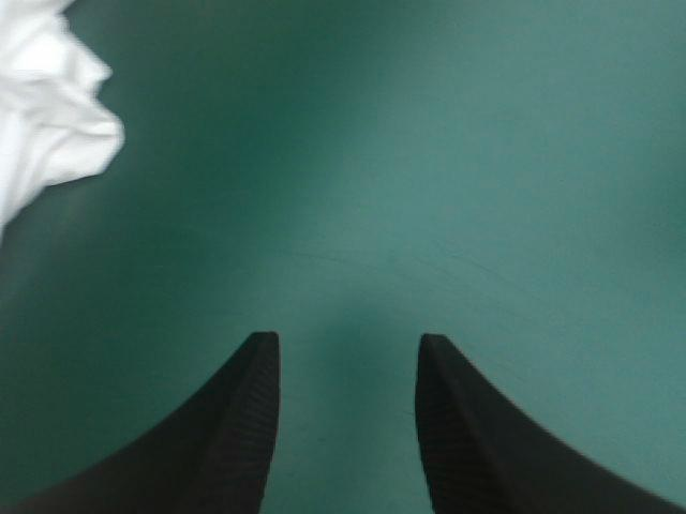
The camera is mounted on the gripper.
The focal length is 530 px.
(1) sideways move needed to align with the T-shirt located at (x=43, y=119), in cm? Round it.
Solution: left 20 cm
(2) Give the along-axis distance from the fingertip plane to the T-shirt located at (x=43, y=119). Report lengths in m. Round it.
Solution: 0.25 m
